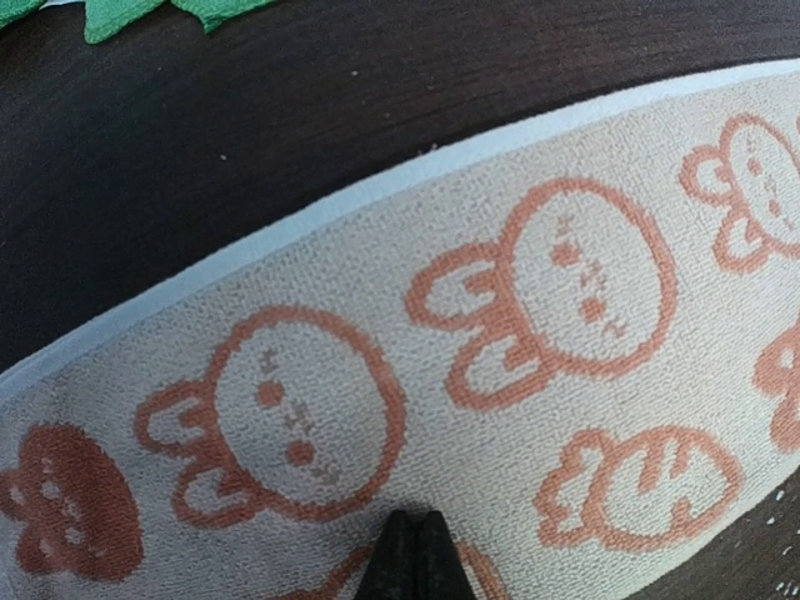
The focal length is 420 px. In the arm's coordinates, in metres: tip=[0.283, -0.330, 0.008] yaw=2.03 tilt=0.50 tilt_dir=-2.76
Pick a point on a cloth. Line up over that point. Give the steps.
Cloth: at (438, 456)
Spot straight below the gripper: (415, 530)
Gap right in the image ≈ 0.004 m
Gap up in the image ≈ 0.020 m
Image right, in the arm's axes = (cos(yaw), sin(yaw)) = (cos(2.03), sin(2.03)) = (-0.443, 0.896)
Image up, in the arm's axes = (-sin(yaw), cos(yaw)) = (-0.896, -0.443)
Move = gap right · image right + gap up · image up = 0.004 · (-0.443, 0.896) + 0.020 · (-0.896, -0.443) = (-0.020, -0.005) m
Goal = tip + move = (0.283, -0.330) + (-0.020, -0.005) = (0.263, -0.335) m
Distance to move = √((-0.020)² + (-0.005)²) = 0.021 m
Lined up before the move (within 0.02 m)? 0.021 ≥ 0.02, so no
